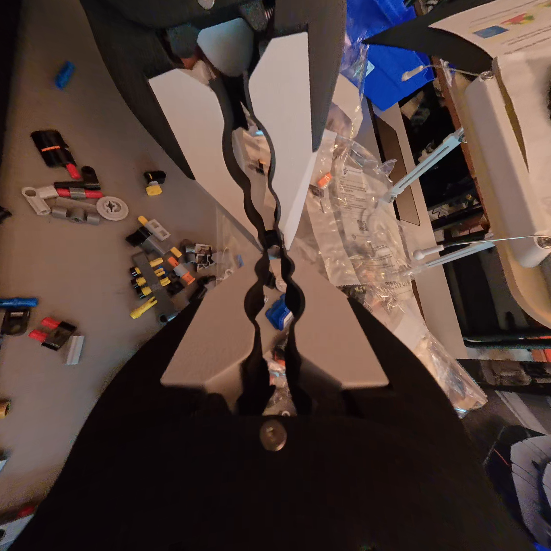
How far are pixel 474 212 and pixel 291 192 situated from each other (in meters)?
2.016

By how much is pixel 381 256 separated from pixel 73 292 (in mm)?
316

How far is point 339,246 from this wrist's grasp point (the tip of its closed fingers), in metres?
0.155

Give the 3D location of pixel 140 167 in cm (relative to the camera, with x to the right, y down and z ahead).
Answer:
(-11.1, -8.9, 19.0)

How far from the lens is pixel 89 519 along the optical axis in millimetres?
39

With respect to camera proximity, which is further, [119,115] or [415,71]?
[415,71]

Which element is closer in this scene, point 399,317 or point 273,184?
point 273,184

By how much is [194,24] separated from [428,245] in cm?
57.1

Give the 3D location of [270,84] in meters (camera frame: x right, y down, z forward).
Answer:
(-0.002, -0.077, 0.093)

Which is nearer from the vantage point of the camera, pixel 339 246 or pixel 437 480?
pixel 437 480

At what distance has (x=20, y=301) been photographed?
129 mm

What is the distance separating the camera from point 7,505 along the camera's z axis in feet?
0.375

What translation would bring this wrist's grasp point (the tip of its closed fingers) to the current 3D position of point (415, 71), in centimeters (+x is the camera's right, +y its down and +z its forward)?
(17.1, -23.5, 13.0)

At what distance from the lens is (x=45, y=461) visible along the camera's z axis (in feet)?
0.409

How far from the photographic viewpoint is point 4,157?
0.471 ft

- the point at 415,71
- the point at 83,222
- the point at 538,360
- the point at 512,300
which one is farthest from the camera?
the point at 538,360

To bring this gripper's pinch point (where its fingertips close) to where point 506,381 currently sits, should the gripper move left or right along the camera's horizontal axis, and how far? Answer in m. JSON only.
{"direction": "right", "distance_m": 0.335}

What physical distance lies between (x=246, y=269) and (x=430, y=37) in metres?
0.444

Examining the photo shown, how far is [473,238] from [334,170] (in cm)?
114.4

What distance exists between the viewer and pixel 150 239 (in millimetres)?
168

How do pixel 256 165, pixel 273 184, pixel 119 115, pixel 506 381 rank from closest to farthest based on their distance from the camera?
1. pixel 273 184
2. pixel 119 115
3. pixel 256 165
4. pixel 506 381

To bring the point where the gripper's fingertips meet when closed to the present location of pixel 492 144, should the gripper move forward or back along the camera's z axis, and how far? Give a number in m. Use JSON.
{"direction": "forward", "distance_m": 0.079}

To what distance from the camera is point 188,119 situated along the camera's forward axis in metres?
0.101

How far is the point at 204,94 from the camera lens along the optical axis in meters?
0.096

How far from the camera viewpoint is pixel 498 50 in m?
0.265

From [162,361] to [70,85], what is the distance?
0.233 meters

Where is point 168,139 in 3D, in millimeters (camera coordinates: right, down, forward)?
(-49, -62, 106)
